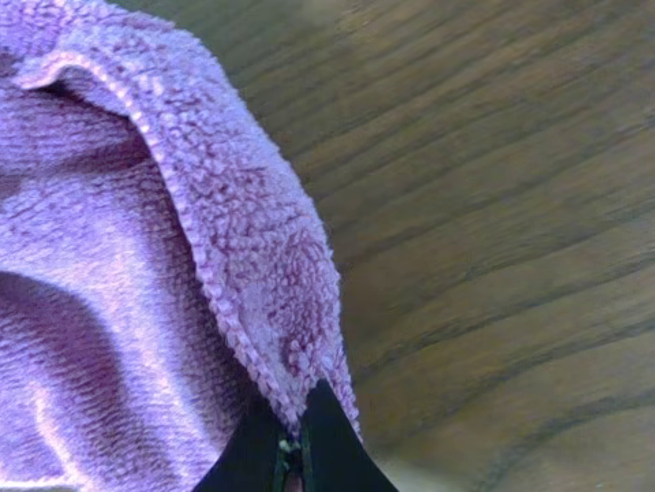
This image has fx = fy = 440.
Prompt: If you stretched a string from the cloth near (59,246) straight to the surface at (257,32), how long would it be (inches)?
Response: That's roughly 3.0 in.

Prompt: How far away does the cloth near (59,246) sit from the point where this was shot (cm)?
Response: 9.2 cm.

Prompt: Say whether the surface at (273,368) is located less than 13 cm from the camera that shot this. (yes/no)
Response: yes

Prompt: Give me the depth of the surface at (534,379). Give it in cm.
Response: Depth: 10.1 cm.

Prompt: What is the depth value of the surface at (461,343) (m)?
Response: Somewhere near 0.105 m.

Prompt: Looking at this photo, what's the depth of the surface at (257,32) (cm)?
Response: It's 11.9 cm away.

